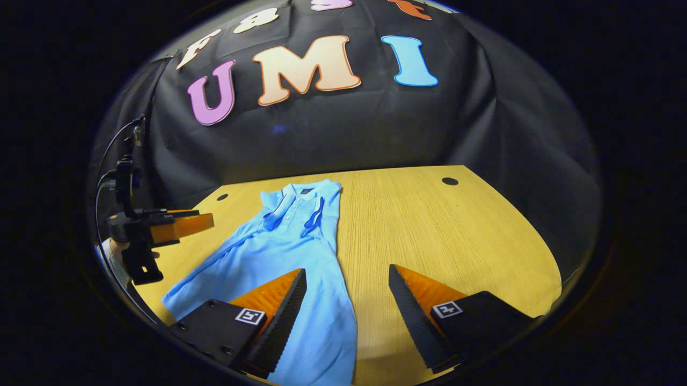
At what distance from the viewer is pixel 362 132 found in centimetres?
54.7

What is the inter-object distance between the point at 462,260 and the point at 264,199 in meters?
0.529

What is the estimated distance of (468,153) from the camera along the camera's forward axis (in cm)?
59.3

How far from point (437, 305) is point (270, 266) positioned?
29.4cm

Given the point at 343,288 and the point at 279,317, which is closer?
the point at 279,317

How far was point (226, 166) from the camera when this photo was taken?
59.6 cm

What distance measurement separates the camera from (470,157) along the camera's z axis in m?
0.603

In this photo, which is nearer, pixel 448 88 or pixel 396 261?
pixel 396 261

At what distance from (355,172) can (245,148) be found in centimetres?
44.3

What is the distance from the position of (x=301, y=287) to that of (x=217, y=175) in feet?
2.429

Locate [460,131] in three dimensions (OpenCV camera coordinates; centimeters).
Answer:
(47.9, -31.0, 53.5)

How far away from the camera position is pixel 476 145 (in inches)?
22.36

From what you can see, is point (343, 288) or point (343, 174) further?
point (343, 174)

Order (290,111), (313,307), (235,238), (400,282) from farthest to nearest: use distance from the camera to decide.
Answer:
1. (290,111)
2. (235,238)
3. (313,307)
4. (400,282)

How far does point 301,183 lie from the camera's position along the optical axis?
591mm

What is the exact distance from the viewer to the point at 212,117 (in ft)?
1.466

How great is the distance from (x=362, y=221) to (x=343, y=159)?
0.325m

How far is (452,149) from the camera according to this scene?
584 millimetres

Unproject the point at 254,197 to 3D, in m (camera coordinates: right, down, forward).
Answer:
(-0.313, 0.001, 0.545)

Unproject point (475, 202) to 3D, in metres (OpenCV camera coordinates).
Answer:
(0.356, 0.017, 0.362)

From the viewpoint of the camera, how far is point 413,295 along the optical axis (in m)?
0.090

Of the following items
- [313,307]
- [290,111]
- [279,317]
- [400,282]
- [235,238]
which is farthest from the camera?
[290,111]

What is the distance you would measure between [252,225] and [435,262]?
404 millimetres
